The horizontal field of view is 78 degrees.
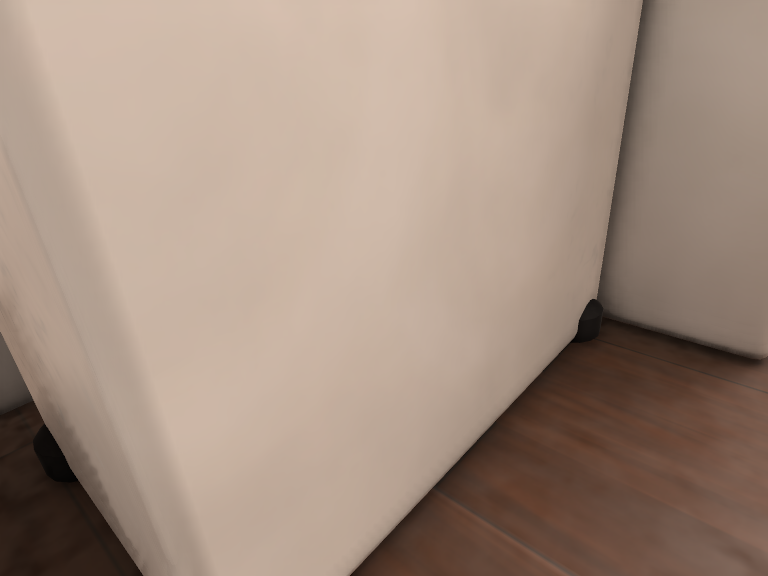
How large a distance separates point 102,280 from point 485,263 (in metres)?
0.332

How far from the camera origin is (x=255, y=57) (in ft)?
0.744

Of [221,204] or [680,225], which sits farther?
[680,225]

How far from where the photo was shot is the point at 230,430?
27.3 cm

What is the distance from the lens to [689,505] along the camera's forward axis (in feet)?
1.546

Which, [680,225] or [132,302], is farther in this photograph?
[680,225]

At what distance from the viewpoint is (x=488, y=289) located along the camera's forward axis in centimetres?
47.1

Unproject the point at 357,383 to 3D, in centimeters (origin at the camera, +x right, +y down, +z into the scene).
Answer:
(-2.0, 7.1, 35.1)

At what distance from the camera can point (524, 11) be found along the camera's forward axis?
39.1 centimetres

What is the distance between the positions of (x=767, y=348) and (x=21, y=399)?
1.048 metres

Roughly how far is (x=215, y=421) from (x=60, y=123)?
16.3 cm

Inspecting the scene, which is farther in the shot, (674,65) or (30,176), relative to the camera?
(674,65)

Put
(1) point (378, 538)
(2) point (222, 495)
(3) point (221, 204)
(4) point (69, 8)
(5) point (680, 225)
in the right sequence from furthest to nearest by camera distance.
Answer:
(5) point (680, 225) > (1) point (378, 538) > (2) point (222, 495) > (3) point (221, 204) > (4) point (69, 8)

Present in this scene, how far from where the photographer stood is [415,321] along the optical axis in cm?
38.8

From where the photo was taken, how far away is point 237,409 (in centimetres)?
27.3

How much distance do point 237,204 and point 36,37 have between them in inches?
3.89

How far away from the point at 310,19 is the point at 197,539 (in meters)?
0.296

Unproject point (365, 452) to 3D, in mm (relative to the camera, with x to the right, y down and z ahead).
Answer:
(-15, 133, 382)

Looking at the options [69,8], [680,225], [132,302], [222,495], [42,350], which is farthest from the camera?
[680,225]

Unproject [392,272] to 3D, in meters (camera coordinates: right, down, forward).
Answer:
(0.006, -0.011, 0.349)

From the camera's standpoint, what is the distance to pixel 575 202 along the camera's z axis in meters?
0.587

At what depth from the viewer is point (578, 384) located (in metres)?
0.649

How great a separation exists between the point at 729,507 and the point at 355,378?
408mm
